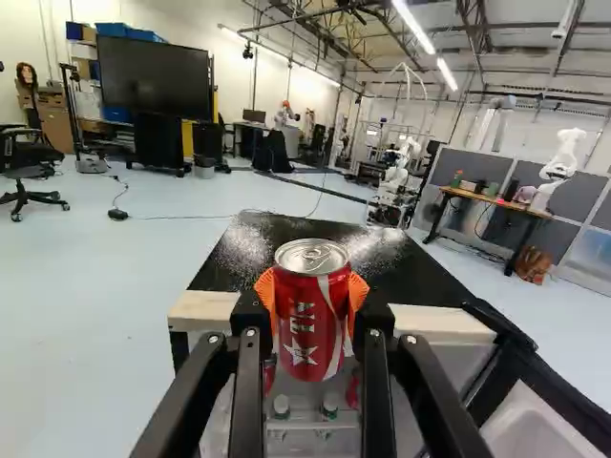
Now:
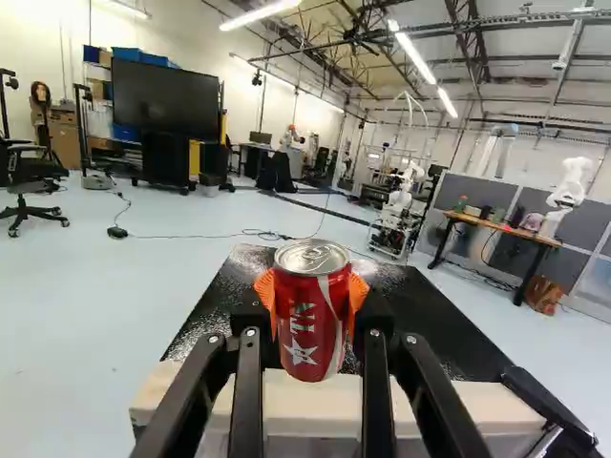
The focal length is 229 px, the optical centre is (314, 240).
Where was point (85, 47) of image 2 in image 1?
[67, 23]
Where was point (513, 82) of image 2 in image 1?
[514, 52]
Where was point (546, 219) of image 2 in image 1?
[539, 192]
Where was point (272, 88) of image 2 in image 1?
[264, 61]
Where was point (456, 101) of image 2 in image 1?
[456, 72]
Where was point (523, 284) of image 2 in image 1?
[514, 256]
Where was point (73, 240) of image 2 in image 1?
[74, 223]
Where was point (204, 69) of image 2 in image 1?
[193, 42]
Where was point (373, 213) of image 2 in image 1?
[370, 191]
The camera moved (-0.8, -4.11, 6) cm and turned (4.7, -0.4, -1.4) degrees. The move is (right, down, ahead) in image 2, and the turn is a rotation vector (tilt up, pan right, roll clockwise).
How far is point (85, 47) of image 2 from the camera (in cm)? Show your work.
Match in image 1: (67, 23)
Lens distortion: too large to triangulate
Estimated depth ≈ 298.6 cm
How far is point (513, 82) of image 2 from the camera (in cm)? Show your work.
Match in image 1: (514, 52)
Lens distortion: too large to triangulate
Estimated depth ≈ 623.9 cm
